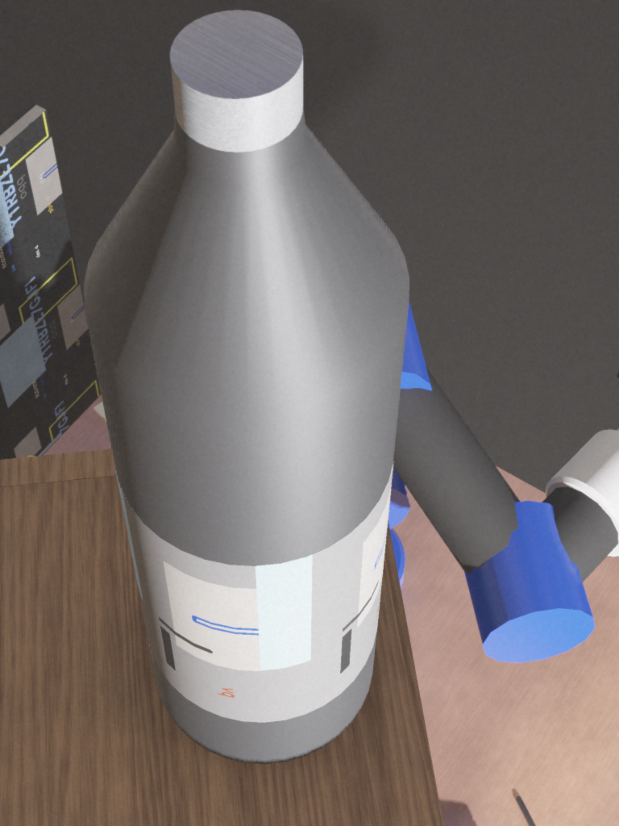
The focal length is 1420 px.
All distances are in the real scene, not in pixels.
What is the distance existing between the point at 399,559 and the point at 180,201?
95.0 cm

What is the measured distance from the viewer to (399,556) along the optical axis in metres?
1.267

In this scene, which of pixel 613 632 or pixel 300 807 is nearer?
pixel 300 807

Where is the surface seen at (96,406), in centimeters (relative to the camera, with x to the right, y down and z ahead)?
(-20.9, -0.6, 139.8)

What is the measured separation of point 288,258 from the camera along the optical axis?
13.51 inches

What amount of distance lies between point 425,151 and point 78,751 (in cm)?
237.6

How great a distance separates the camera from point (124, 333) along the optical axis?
0.363 m

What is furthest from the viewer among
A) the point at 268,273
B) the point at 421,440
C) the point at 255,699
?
the point at 421,440

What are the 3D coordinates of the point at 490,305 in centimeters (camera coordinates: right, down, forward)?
(32.9, -19.6, 258.7)

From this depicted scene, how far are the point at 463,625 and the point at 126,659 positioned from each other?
0.730 metres

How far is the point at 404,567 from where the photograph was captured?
49.79 inches

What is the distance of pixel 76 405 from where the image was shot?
1.769m

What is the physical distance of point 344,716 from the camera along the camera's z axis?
545mm

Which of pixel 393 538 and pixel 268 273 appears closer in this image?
pixel 268 273

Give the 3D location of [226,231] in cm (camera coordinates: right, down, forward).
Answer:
(-2.0, -4.3, 33.7)

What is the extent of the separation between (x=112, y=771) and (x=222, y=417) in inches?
9.32

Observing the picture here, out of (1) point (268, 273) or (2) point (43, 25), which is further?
(2) point (43, 25)

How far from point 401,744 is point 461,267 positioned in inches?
84.16

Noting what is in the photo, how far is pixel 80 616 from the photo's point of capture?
23.02 inches

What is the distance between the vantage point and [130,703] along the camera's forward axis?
0.563 meters

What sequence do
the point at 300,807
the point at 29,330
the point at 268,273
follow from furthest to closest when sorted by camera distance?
the point at 29,330 > the point at 300,807 > the point at 268,273

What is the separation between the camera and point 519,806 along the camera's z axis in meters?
1.169

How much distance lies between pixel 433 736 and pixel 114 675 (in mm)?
684
